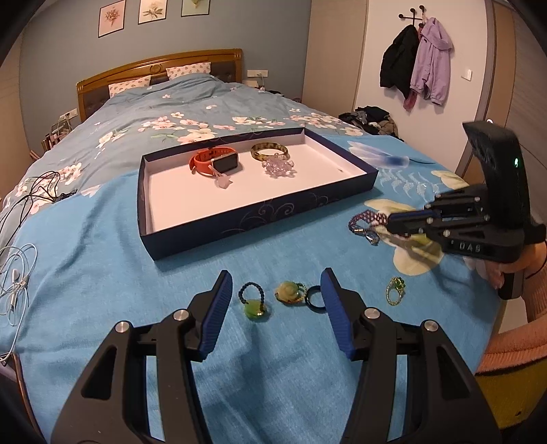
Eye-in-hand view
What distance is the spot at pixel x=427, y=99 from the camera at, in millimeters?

1099

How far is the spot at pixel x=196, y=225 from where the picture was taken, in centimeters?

16.9

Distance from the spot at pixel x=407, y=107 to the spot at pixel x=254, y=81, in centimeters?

165.8

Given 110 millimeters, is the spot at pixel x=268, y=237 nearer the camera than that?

no

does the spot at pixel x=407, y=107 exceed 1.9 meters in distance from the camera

no

